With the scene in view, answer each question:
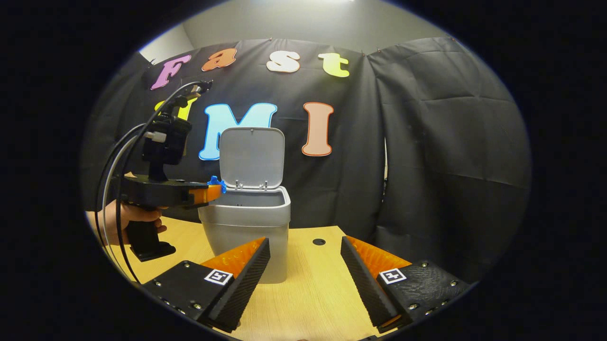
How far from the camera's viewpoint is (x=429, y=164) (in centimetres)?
48.5

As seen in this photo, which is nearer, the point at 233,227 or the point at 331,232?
the point at 233,227

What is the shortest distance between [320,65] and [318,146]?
576mm

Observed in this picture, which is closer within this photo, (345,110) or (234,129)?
(234,129)

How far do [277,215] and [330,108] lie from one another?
66.6 cm

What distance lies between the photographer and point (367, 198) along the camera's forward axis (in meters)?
0.716

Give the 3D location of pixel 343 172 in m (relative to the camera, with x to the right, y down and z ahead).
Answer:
(0.201, -0.015, 0.778)

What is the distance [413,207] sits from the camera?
1.781 feet

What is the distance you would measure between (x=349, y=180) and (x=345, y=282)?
0.559 m

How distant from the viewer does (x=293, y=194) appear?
2.408 feet

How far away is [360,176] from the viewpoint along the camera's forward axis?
2.396 feet

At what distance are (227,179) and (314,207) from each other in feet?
1.607

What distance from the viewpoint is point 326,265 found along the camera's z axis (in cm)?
40.3

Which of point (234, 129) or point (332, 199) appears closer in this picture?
point (234, 129)

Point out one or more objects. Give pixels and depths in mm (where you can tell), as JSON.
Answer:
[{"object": "light wooden desk", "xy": [314, 293]}, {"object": "small grey garbage bin", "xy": [246, 227], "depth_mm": 247}, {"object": "plain pale wall", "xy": [303, 24]}]

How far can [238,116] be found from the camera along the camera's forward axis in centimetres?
59.7

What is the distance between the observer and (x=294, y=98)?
65.2cm

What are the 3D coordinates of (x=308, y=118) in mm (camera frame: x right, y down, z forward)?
(14, -307, 682)
